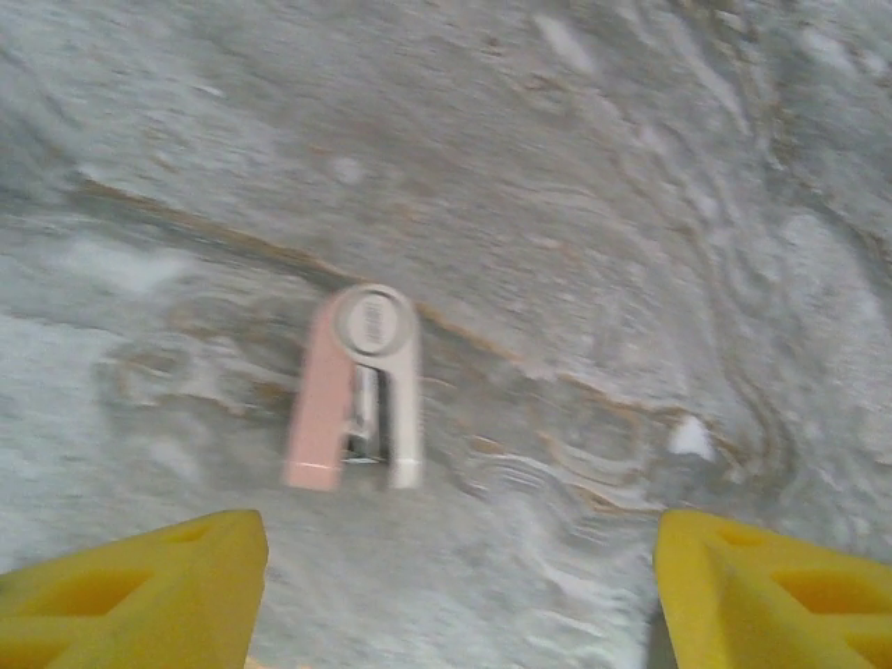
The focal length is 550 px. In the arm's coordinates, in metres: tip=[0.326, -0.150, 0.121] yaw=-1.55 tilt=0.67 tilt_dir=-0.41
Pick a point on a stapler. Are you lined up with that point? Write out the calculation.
Stapler: at (357, 404)
Going straight down, the gripper lands at: (366, 478)
Error right in the picture ≈ -0.007 m
Error up in the picture ≈ 0.025 m
Picture right, in the arm's axes = (cos(yaw), sin(yaw)) = (cos(-1.55), sin(-1.55)) = (0.021, -1.000)
Picture up, in the arm's axes = (-sin(yaw), cos(yaw)) = (1.000, 0.021)
Move = error right × picture right + error up × picture up = -0.007 × (0.021, -1.000) + 0.025 × (1.000, 0.021) = (0.025, 0.008) m
Target = tip + move = (0.326, -0.150) + (0.025, 0.008) = (0.351, -0.142) m
Distance to move = √(0.025² + 0.008²) = 0.026 m
Lined up (within 0.02 m)? 0.026 ≥ 0.02, so no
